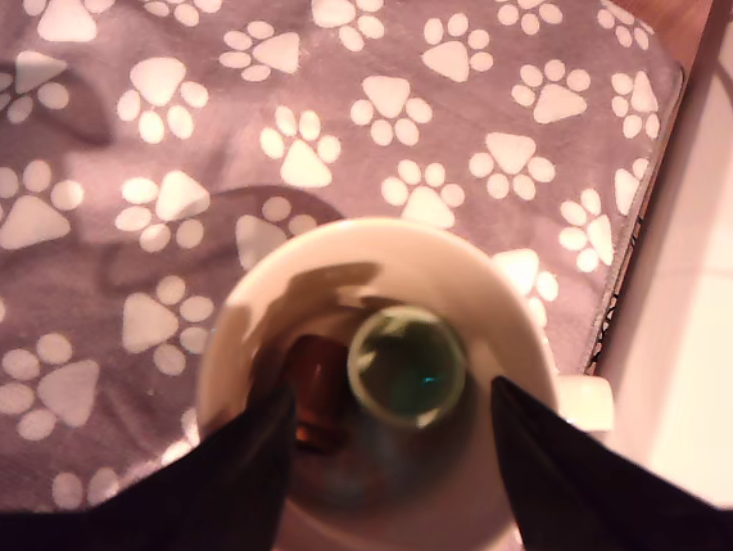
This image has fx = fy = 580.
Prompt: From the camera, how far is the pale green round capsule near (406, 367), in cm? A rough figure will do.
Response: 19 centimeters.

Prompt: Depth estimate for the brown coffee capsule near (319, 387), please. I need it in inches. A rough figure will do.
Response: 7 inches.

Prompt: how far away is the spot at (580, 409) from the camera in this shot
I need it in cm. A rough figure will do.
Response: 15 centimeters.

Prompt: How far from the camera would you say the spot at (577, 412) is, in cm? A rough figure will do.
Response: 15 centimeters.

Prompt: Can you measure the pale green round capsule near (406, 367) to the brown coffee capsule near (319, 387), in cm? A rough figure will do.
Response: 3 centimeters.

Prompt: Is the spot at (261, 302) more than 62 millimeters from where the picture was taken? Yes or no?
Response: Yes.

